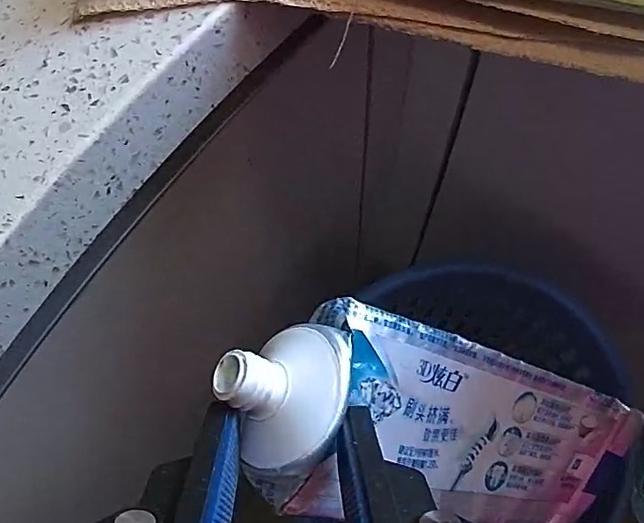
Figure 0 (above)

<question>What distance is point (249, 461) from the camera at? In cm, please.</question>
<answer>11.3 cm</answer>
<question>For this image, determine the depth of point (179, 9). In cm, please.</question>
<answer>13.8 cm</answer>
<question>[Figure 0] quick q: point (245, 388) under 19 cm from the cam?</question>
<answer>Yes</answer>
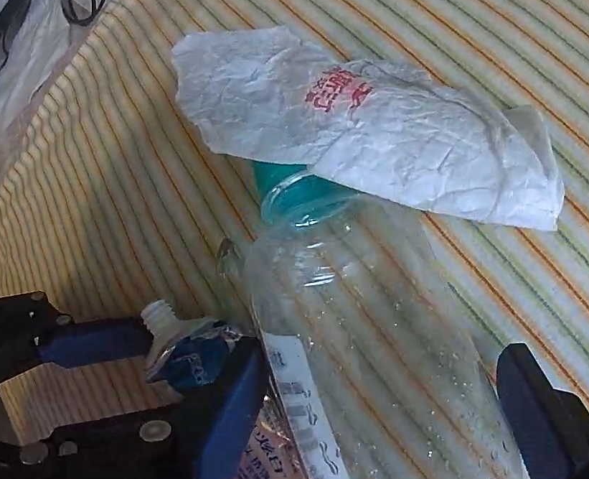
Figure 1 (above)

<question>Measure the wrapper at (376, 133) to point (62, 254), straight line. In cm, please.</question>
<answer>21.2 cm</answer>
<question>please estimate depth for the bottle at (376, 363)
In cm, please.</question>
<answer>12.9 cm</answer>
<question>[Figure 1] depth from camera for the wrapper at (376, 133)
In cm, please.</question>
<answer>10.4 cm</answer>
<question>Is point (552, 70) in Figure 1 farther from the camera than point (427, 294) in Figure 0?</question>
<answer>No</answer>
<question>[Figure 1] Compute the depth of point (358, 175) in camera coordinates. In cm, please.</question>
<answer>10.6 cm</answer>
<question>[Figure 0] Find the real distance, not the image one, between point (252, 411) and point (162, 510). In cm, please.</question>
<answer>3.6 cm</answer>
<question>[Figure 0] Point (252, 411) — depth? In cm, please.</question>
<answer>11.2 cm</answer>
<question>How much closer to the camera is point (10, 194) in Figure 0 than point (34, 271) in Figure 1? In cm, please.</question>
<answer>13.5 cm</answer>
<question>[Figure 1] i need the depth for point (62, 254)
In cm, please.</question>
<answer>23.9 cm</answer>
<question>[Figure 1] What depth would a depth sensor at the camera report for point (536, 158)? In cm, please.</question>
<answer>9.9 cm</answer>
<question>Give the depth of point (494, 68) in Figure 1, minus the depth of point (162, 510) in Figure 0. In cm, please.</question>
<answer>4.8 cm</answer>
